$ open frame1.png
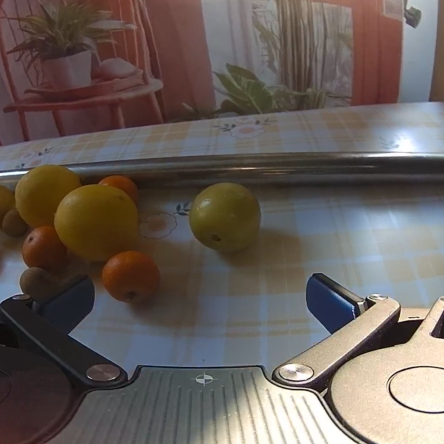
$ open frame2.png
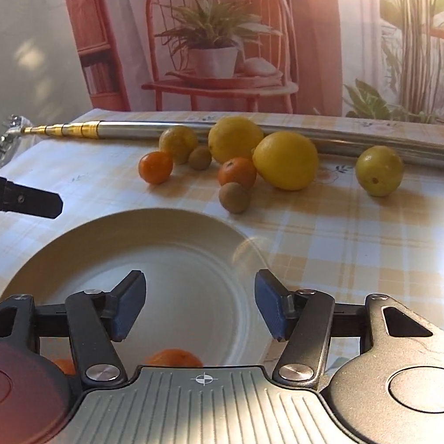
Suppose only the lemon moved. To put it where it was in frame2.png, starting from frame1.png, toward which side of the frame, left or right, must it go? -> Right.
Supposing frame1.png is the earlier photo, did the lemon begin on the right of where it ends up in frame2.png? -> No.
